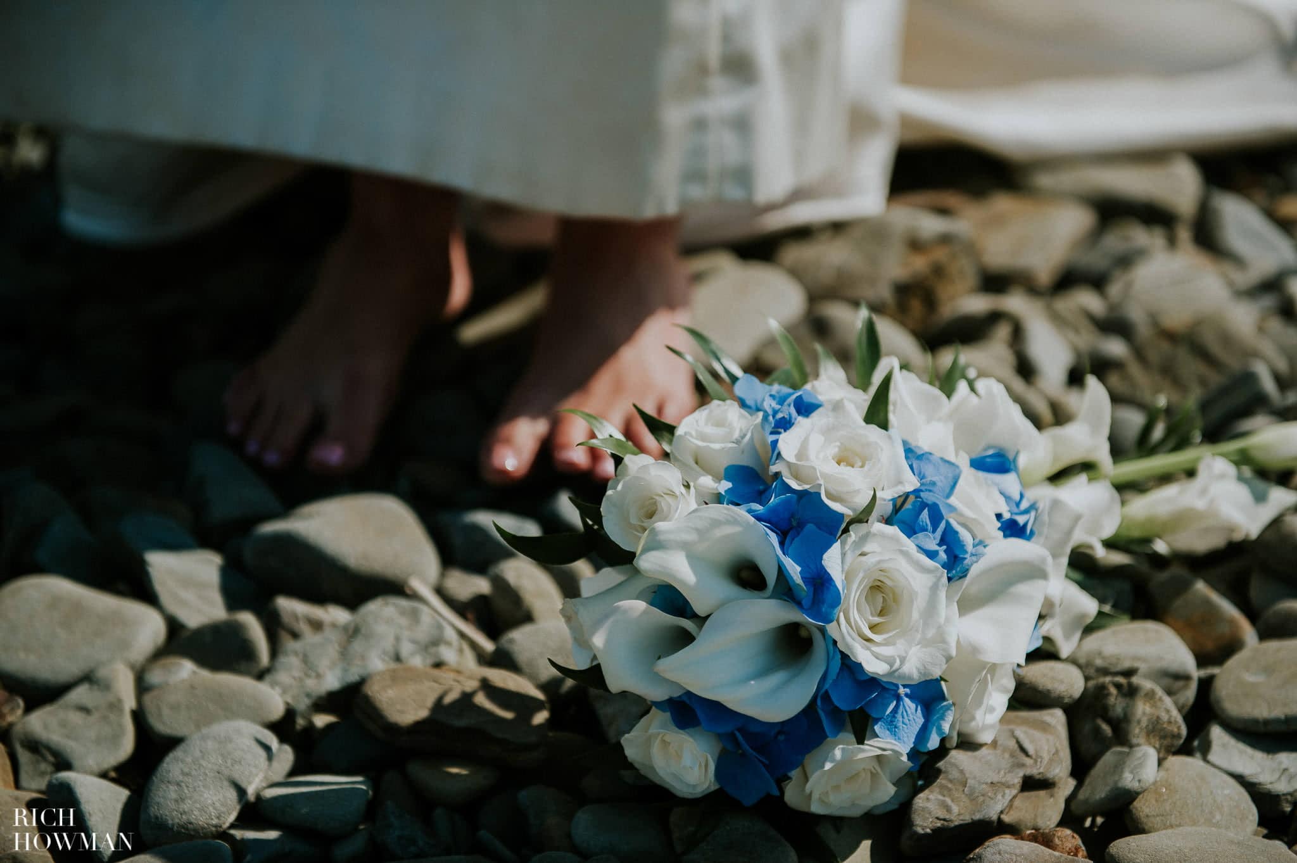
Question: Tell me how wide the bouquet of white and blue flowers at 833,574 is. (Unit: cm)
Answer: 23.5

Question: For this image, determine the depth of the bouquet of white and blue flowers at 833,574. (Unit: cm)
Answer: 67.3

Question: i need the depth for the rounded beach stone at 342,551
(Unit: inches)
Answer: 35.1

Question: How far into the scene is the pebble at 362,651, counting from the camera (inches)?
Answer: 32.8

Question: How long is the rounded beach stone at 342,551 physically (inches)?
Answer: 3.9

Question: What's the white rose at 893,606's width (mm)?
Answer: 64

